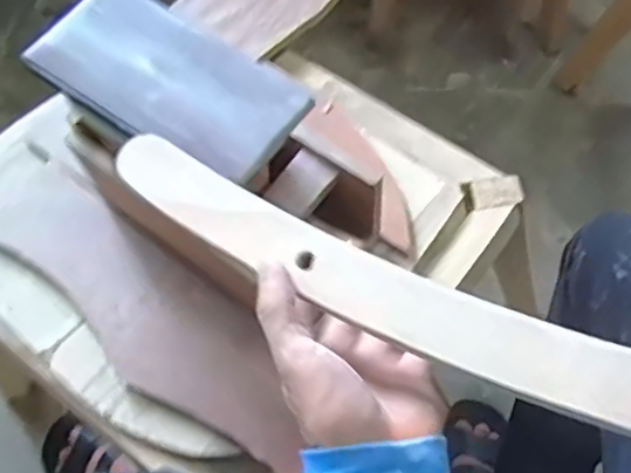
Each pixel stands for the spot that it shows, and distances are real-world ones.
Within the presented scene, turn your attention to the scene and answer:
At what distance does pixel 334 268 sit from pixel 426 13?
3.290 feet

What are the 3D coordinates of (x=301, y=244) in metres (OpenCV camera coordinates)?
(-0.008, 0.004, 0.391)

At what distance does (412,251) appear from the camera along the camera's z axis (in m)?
0.67

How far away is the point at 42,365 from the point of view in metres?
0.66

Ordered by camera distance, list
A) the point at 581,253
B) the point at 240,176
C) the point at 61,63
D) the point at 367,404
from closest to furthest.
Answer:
1. the point at 367,404
2. the point at 240,176
3. the point at 61,63
4. the point at 581,253

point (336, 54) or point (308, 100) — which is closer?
point (308, 100)

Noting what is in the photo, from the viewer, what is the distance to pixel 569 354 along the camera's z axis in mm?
331

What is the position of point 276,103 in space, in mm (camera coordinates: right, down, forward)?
(-29, -101, 530)

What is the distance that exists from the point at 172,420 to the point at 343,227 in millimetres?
228

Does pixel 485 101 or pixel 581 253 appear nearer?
pixel 581 253

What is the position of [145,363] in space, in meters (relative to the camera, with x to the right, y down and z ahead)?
(-0.153, 0.115, 0.635)

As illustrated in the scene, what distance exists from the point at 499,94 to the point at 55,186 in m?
0.83

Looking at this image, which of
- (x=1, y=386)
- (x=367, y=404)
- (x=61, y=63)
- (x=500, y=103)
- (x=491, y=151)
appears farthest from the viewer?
(x=500, y=103)

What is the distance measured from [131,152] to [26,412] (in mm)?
729

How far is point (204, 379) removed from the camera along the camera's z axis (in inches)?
24.38

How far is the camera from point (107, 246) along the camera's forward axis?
698mm

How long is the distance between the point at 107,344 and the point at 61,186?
187mm

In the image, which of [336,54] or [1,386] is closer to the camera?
[1,386]

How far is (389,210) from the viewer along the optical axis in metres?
0.69

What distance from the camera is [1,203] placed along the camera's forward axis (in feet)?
2.42

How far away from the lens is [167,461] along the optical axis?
61.4 centimetres

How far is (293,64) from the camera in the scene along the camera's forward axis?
80.6 cm

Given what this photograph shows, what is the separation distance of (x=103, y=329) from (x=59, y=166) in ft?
0.65
